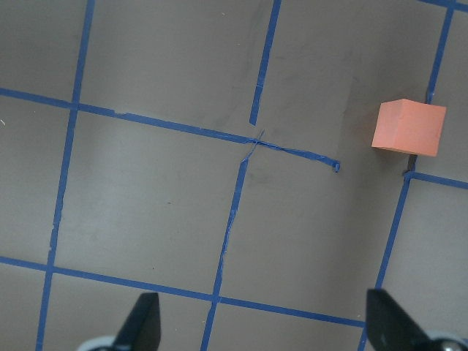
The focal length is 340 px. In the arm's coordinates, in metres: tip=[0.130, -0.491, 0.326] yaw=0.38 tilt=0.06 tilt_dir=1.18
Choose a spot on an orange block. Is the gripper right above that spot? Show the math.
Orange block: pixel (408, 128)
Where the gripper would land: (236, 203)
Offset right in the picture: about 0.216 m
Offset up in the picture: about 0.097 m
Picture right, in the arm's axes = (cos(yaw), sin(yaw)) = (cos(0.38), sin(0.38)) = (0.929, 0.371)
Picture up, in the arm's axes = (-sin(yaw), cos(yaw)) = (-0.371, 0.929)
Move = offset right * picture right + offset up * picture up = 0.216 * (0.929, 0.371) + 0.097 * (-0.371, 0.929) = (0.165, 0.170) m
Target = tip + move = (0.130, -0.491) + (0.165, 0.170) = (0.295, -0.321) m
Distance to move = sqrt(0.165^2 + 0.170^2) = 0.237 m
Lined up (within 0.02 m)? 0.237 >= 0.02, so no
